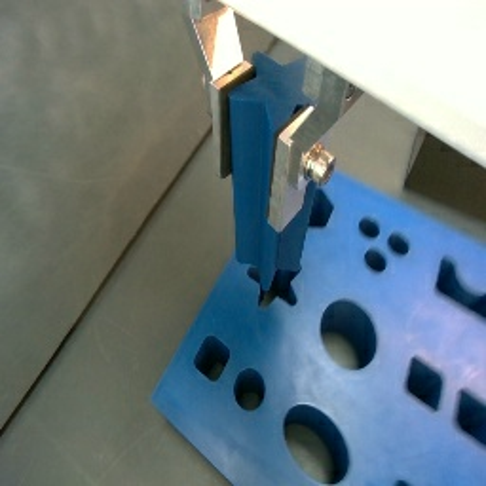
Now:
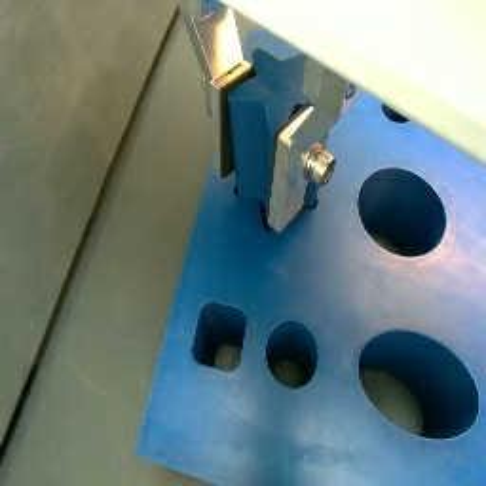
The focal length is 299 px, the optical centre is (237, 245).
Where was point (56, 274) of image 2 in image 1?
[100, 271]
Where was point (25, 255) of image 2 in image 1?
[85, 253]
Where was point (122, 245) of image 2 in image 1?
[146, 268]
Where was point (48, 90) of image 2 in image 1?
[125, 147]
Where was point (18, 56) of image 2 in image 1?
[112, 122]
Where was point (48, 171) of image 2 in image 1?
[112, 202]
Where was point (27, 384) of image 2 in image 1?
[67, 333]
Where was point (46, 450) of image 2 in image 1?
[69, 380]
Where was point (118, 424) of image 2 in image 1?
[112, 385]
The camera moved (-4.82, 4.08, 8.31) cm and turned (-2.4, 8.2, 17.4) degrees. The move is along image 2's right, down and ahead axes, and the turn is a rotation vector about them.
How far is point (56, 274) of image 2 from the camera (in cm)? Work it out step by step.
Match in image 1: (100, 271)
Lens distortion: small, but non-square pixels can throw off triangulation
Depth ≈ 20.3 cm
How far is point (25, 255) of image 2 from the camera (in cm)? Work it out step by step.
Match in image 1: (85, 253)
Lens distortion: small
With the camera's turn undone = (85, 253) rotated by (2.4, -8.2, -17.4) degrees = (36, 297)
Disparity in y = 297 - 255 = 42 px
Pixels from centre = 297 - 245 = 52 px
Depth = (focal length * move down - pixels from centre * move ahead) / disparity = (299 * 4.08 - 52 * 8.31) / 42 = (1219.92 - 432.12) / 42 = 787.8 / 42 = 18.8 cm
